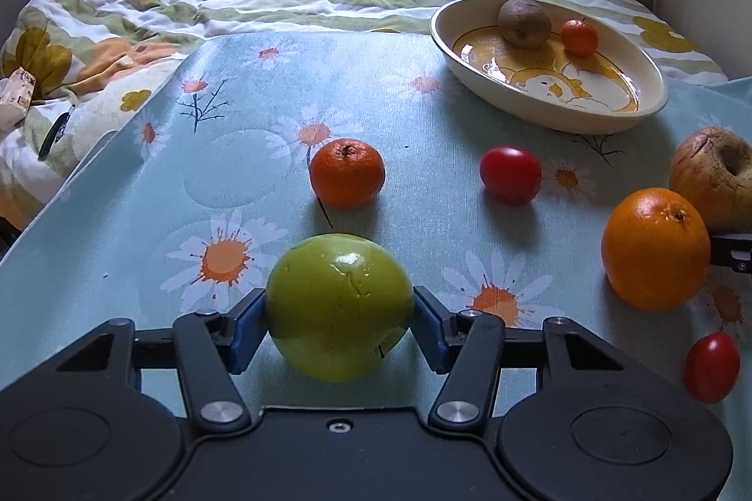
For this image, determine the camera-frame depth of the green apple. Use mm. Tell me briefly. It's roughly 117 millimeters from the lens.
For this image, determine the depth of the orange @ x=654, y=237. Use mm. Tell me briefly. It's roughly 130 millimeters from the lens.
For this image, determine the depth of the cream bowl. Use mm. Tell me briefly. It's roughly 209 millimeters from the lens.
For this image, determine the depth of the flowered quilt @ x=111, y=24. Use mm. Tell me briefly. It's roughly 848 millimeters from the lens.
